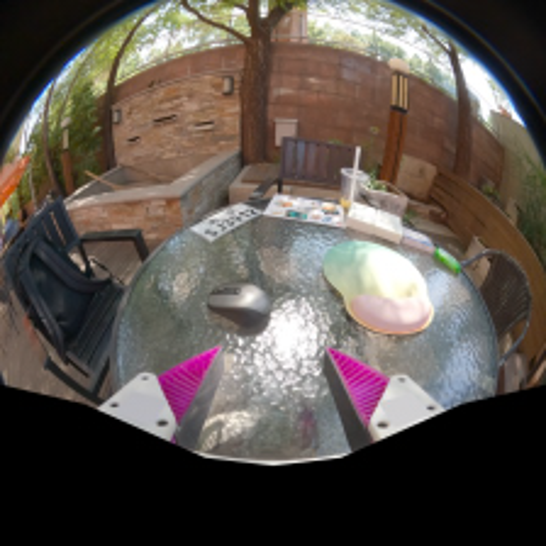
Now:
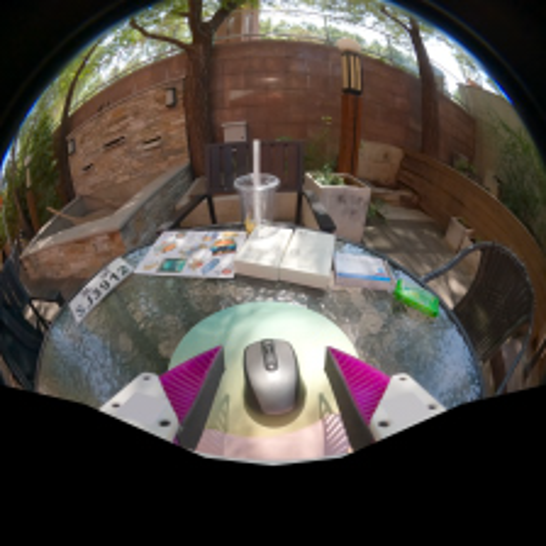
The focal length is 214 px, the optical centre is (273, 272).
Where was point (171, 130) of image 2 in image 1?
[225, 116]
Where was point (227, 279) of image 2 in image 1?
[341, 228]
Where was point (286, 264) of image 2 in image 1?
[378, 225]
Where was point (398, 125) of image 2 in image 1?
[435, 144]
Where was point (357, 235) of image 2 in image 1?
hidden
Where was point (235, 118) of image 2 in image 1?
[287, 115]
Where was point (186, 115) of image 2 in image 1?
[241, 105]
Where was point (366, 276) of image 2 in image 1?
[420, 241]
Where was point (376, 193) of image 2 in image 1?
[410, 204]
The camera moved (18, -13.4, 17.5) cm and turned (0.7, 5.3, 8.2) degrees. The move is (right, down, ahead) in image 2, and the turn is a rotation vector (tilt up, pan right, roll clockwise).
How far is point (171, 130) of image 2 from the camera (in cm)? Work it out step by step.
In image 1: (225, 116)
Lens distortion: too large to triangulate
Estimated depth: about 221.7 cm
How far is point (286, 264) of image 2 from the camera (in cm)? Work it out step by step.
In image 1: (378, 225)
Lens distortion: too large to triangulate
Estimated depth: about 33.1 cm
